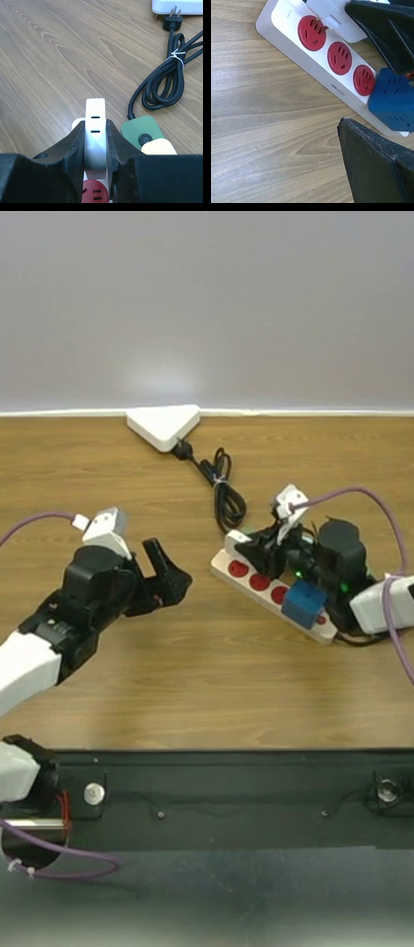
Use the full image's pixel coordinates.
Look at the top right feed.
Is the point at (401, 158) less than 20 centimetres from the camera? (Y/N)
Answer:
Y
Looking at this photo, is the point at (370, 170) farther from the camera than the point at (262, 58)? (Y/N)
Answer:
N
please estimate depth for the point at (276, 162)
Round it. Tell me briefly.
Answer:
Approximately 28 centimetres.
